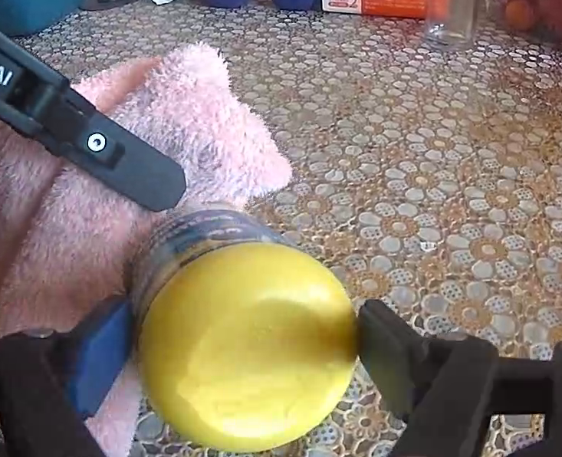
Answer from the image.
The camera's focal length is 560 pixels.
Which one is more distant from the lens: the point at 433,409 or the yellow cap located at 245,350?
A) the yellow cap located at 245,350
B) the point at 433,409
A

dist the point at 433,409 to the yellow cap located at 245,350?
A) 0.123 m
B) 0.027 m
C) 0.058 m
C

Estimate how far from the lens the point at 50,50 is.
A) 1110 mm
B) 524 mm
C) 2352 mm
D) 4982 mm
B

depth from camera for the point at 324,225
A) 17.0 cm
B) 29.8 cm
B

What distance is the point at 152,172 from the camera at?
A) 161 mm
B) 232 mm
A

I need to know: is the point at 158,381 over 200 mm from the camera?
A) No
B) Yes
A

